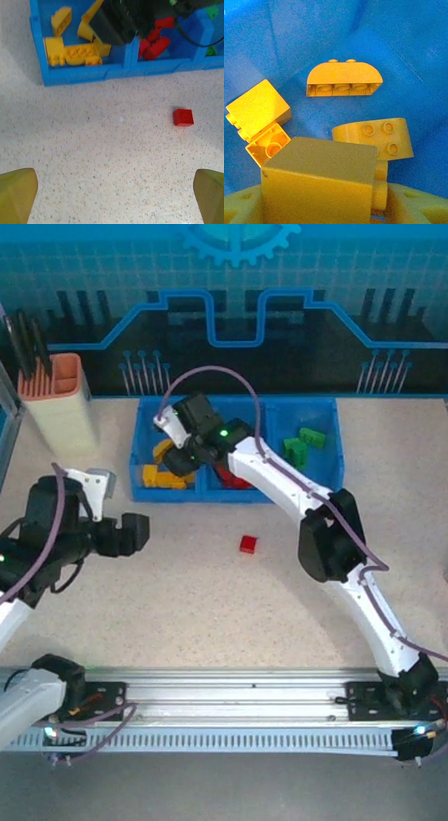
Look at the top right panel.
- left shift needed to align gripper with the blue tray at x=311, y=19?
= Yes.
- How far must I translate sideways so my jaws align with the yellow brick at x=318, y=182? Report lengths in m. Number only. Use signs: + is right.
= -0.003
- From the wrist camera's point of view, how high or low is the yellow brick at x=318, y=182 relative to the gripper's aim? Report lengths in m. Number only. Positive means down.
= -0.019
